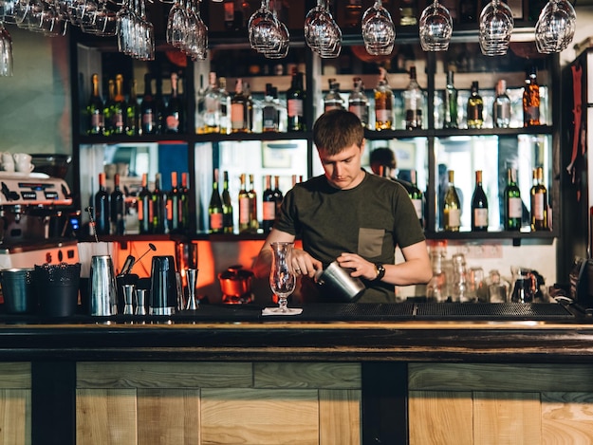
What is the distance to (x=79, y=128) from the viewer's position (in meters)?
3.97

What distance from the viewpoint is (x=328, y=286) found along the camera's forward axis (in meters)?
2.55

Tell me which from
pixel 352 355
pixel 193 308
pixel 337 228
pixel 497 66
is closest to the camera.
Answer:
pixel 352 355

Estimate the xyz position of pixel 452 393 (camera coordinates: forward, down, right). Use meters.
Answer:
(2.13, 0.47, 0.43)

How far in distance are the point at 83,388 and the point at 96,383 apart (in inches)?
1.6

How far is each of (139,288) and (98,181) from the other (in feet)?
6.27

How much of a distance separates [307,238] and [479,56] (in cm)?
157

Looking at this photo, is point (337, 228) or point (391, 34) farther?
point (337, 228)

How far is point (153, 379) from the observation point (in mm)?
2246

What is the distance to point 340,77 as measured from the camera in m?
4.02

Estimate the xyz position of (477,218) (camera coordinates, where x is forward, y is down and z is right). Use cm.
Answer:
(376, -2, 88)

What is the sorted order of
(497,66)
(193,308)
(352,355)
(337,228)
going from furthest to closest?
(497,66), (337,228), (193,308), (352,355)

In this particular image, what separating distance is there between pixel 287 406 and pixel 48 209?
6.67ft

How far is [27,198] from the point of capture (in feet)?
11.3

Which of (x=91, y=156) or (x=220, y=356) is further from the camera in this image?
(x=91, y=156)

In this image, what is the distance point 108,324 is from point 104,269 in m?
0.21

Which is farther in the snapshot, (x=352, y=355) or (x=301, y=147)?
(x=301, y=147)

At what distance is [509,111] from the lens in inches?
149

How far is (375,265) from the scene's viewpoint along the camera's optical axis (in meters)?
2.77

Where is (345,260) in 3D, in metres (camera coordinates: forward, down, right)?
(2.53, 0.12, 0.16)

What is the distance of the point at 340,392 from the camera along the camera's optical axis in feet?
7.12

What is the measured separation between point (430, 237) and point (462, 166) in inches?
20.6

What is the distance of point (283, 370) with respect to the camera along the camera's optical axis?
2.20 meters
